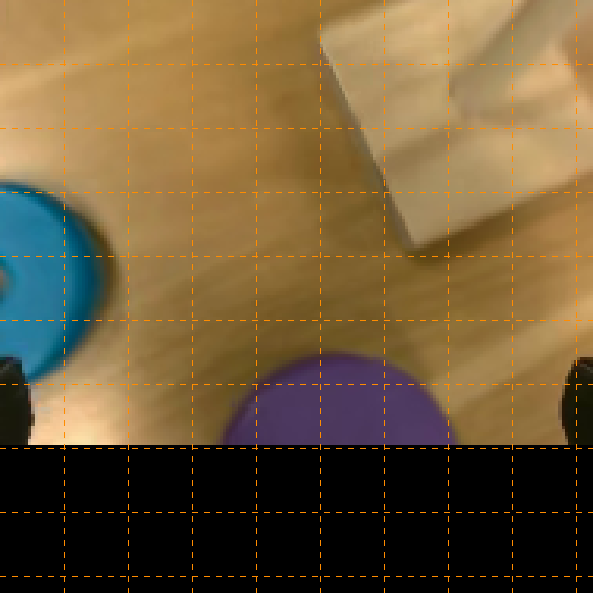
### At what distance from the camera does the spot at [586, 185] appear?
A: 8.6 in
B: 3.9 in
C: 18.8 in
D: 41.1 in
A: 8.6 in

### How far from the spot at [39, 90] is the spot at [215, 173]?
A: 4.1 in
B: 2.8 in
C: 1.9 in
B: 2.8 in

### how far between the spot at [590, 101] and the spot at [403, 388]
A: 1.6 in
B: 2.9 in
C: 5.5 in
C: 5.5 in

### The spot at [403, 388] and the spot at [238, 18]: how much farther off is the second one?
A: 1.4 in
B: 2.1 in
A: 1.4 in

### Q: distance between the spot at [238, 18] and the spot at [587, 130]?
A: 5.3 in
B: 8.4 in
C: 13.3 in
A: 5.3 in

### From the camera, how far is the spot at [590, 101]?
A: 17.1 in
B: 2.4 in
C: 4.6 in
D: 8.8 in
D: 8.8 in

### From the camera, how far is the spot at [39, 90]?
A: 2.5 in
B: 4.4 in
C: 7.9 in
C: 7.9 in

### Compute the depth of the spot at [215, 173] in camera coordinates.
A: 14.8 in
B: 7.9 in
B: 7.9 in

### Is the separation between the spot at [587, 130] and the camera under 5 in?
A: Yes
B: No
B: No

